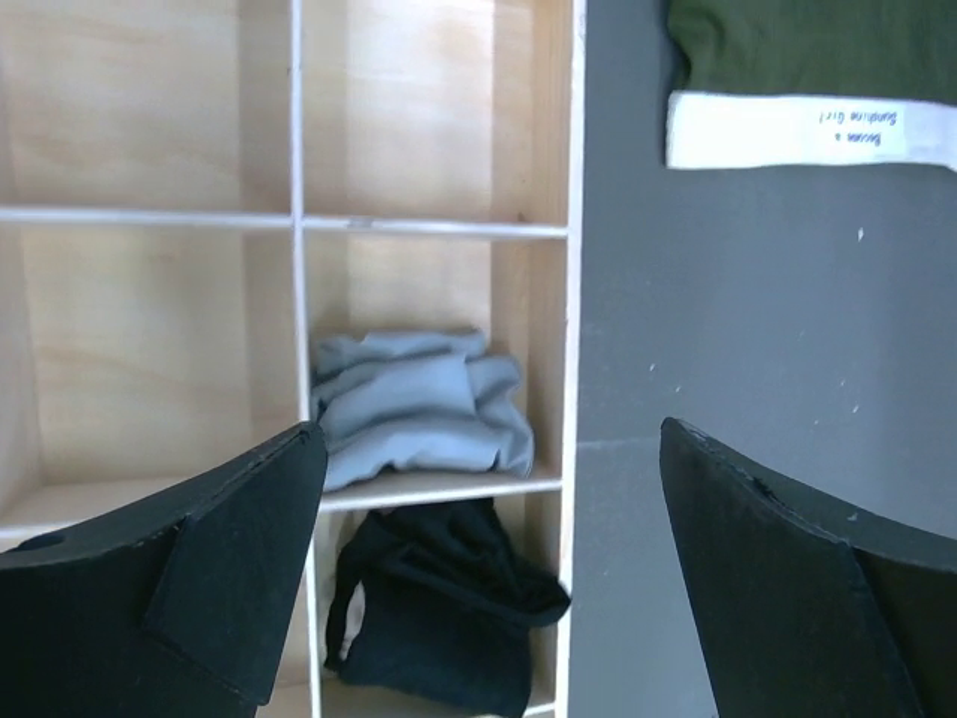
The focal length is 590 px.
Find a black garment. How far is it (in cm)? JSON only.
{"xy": [453, 602], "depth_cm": 25.4}
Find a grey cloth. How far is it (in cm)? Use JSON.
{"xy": [404, 400], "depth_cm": 25.0}
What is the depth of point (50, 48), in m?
0.223
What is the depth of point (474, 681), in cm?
24.5
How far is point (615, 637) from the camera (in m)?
0.333
